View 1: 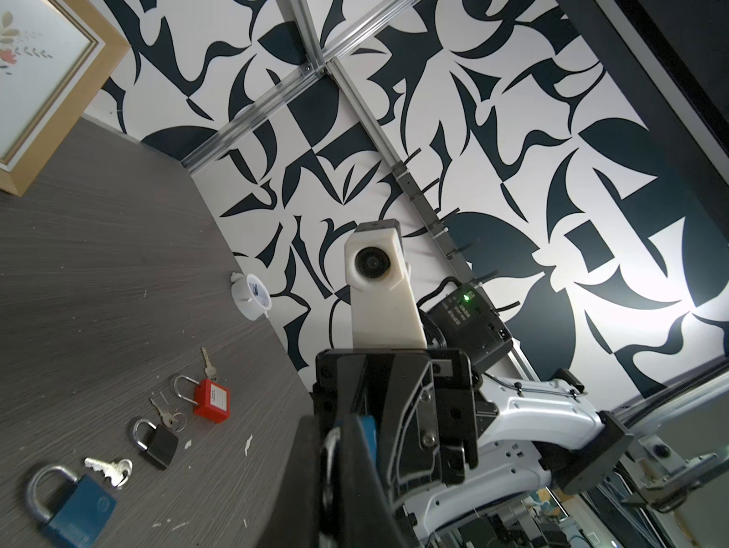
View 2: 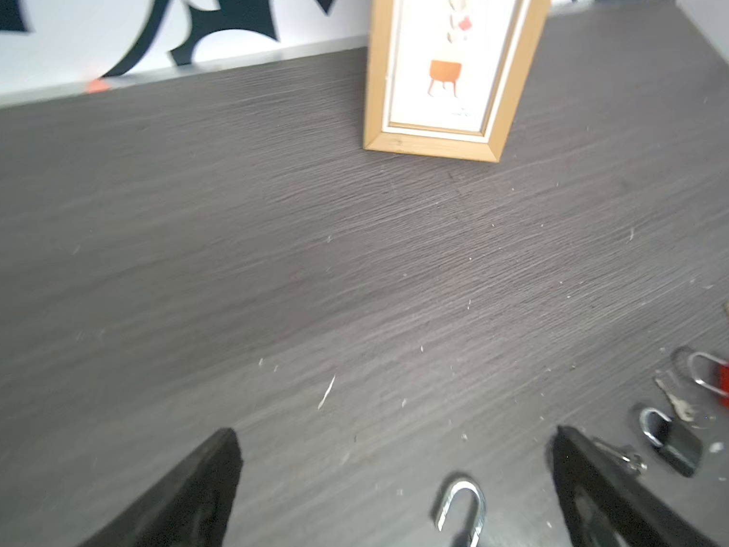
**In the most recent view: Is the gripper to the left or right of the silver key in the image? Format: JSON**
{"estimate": "left"}

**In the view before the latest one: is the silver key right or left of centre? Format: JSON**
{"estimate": "left"}

